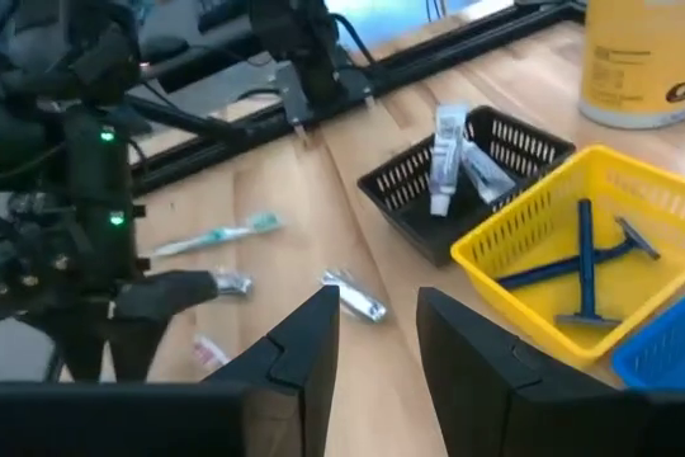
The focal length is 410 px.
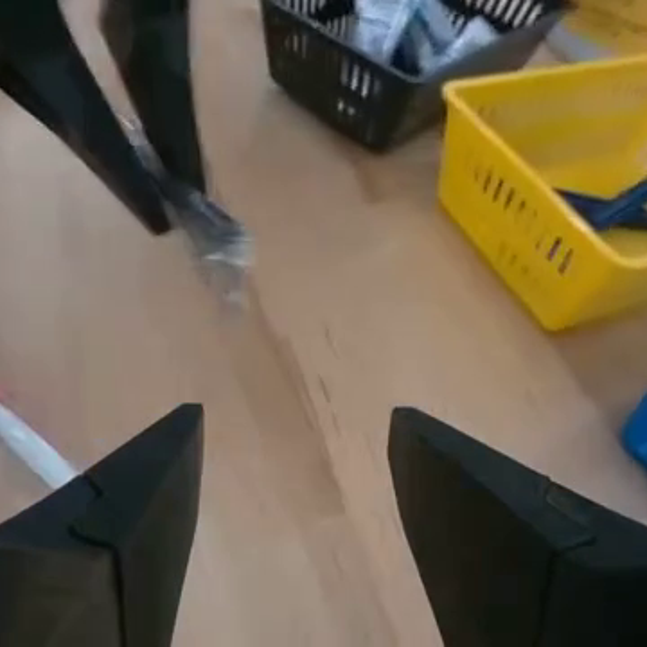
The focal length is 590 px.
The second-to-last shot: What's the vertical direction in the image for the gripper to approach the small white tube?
Up.
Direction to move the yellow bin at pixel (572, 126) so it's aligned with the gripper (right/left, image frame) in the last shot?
Left.
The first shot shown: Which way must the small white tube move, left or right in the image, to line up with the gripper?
Left.
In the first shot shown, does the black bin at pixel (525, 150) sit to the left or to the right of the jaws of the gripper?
Right.
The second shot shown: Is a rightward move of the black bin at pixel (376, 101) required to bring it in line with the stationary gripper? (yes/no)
No.
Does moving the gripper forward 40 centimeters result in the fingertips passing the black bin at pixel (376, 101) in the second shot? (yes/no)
Yes.
